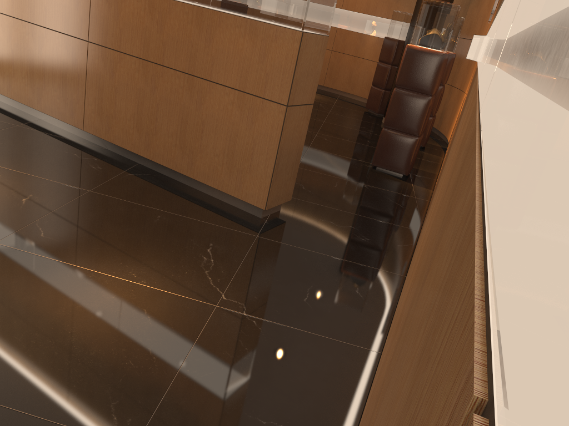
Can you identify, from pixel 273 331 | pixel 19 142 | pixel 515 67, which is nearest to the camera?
pixel 515 67

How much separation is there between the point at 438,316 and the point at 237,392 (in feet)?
6.33

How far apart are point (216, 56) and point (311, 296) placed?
1982 millimetres

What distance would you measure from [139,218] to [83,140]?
175 cm

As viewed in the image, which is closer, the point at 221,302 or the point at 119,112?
the point at 221,302

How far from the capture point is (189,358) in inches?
90.1

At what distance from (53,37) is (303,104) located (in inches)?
104

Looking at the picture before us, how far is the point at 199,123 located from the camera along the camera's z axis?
13.1 ft

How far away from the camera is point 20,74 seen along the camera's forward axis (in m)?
5.05

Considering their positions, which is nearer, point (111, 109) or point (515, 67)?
point (515, 67)

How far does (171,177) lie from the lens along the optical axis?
4368 millimetres

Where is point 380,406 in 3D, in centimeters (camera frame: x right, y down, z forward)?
(15, 31, 79)

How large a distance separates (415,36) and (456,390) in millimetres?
5893

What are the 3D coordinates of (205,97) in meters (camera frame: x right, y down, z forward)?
(-0.63, -0.92, 3.91)

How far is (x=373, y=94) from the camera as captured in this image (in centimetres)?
1012

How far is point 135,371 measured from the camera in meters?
2.14

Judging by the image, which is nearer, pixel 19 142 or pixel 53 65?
pixel 19 142

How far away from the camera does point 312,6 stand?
3.34m

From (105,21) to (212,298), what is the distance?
2.86 m

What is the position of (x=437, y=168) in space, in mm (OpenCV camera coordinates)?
(2135, -624, 6872)

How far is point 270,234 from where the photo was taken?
12.2 ft

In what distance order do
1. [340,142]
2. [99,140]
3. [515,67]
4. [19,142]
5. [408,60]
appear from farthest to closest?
[340,142] > [408,60] > [99,140] > [19,142] > [515,67]

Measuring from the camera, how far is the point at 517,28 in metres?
0.72
